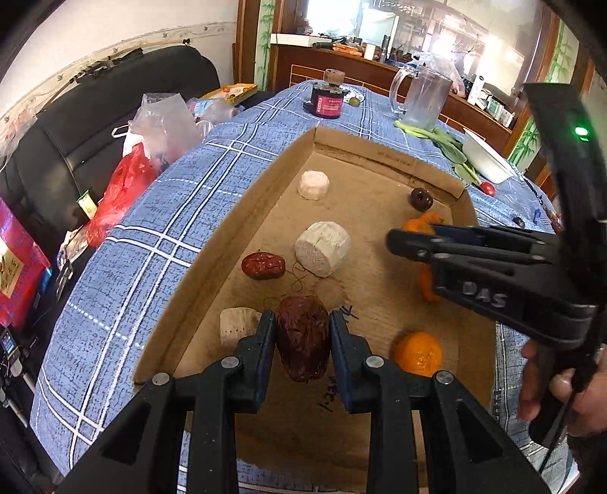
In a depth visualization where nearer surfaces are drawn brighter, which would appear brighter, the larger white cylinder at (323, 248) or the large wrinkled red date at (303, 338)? the large wrinkled red date
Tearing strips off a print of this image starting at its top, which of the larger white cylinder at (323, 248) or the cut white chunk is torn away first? the larger white cylinder
